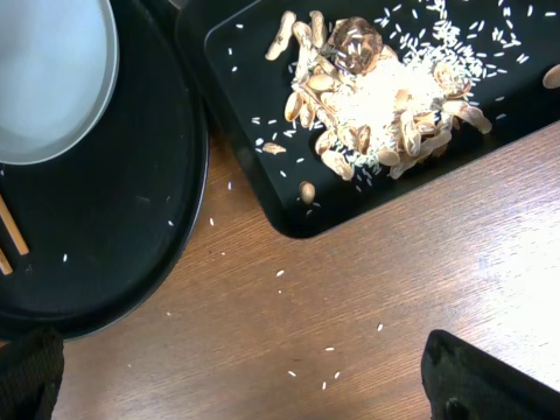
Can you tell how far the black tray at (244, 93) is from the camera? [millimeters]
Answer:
It's about 299 millimeters away.
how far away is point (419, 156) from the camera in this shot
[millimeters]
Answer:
It's 291 millimeters away.
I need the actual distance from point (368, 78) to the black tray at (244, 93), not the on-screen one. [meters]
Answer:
approx 0.093 meters
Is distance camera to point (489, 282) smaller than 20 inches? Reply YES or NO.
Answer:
YES
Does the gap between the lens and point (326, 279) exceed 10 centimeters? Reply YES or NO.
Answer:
YES
